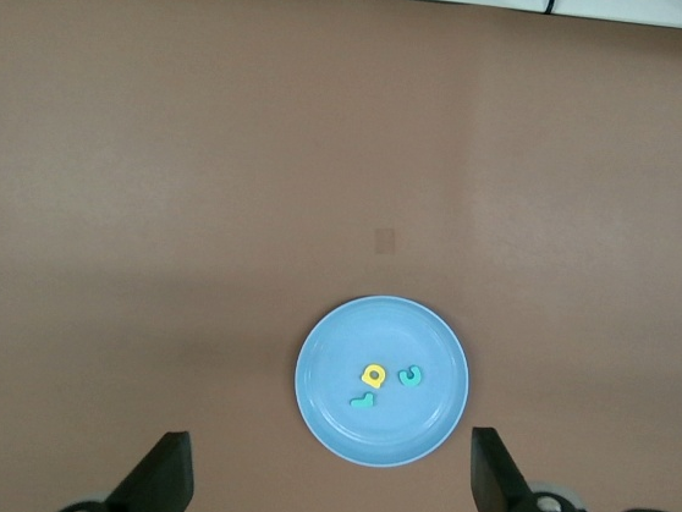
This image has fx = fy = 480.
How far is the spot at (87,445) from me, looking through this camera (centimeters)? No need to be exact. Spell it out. fifty-eight centimetres
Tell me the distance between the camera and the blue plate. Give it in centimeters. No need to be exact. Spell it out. fifty-five centimetres
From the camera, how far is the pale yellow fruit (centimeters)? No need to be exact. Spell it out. no pale yellow fruit visible
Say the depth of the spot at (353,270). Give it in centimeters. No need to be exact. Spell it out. fifty-six centimetres
